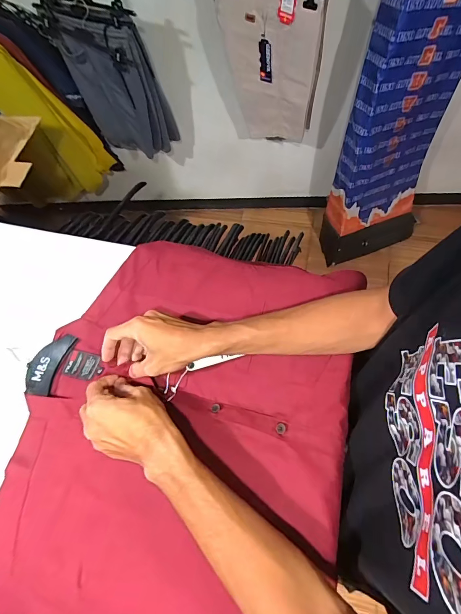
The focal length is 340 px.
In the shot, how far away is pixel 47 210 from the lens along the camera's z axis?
2041 mm

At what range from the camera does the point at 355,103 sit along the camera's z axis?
99.2 centimetres

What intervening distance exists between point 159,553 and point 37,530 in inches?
5.82

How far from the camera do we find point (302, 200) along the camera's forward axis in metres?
1.686

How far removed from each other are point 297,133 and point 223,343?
3.645 feet

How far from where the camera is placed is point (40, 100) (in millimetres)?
1171

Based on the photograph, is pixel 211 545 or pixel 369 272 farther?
pixel 369 272

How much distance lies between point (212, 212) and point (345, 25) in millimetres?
1081

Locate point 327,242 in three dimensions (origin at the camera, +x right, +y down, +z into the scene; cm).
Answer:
(45.0, -30.3, 144.6)

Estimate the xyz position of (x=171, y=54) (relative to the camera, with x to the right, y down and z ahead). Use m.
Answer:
(-0.213, -0.957, 1.180)

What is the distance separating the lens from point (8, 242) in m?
0.650

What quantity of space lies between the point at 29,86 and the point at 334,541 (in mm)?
1477

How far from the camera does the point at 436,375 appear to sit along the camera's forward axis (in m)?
0.252

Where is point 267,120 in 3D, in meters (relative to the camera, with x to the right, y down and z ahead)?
(0.151, -0.730, 1.205)

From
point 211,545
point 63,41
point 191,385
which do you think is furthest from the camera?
point 63,41

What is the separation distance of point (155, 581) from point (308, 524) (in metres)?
0.181

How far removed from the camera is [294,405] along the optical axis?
1.498ft

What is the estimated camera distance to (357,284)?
1.669 feet

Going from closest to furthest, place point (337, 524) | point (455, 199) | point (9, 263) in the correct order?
1. point (337, 524)
2. point (9, 263)
3. point (455, 199)

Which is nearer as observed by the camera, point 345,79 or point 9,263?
point 9,263

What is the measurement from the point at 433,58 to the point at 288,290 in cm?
100.7

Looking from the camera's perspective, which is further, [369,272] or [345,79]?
[369,272]

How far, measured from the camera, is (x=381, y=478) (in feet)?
1.128
